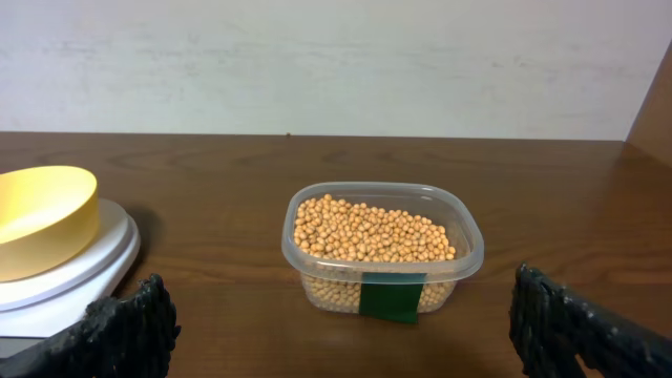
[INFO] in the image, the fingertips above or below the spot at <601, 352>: above
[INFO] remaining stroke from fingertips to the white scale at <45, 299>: 13.2 centimeters
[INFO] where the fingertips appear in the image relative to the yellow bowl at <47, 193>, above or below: below
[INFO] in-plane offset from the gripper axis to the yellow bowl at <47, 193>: 27.6 centimeters left; 7.0 centimeters down
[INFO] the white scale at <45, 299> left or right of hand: left
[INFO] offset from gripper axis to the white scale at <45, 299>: 22.8 centimeters left; 12.1 centimeters down
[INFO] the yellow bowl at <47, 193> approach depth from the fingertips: 21.9 centimeters
